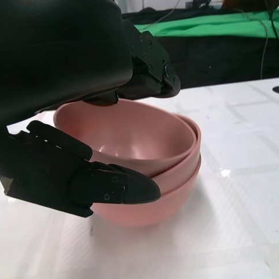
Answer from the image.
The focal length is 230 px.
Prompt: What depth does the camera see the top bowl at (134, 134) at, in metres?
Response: 0.232 m

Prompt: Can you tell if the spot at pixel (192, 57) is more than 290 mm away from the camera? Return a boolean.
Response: true

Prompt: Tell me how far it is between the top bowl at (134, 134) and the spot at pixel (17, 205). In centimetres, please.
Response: 15.3 cm

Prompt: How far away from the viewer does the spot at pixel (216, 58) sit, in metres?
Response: 0.707 m

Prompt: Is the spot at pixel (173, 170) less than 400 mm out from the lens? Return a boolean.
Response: true

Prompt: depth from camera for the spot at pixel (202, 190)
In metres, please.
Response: 0.251 m

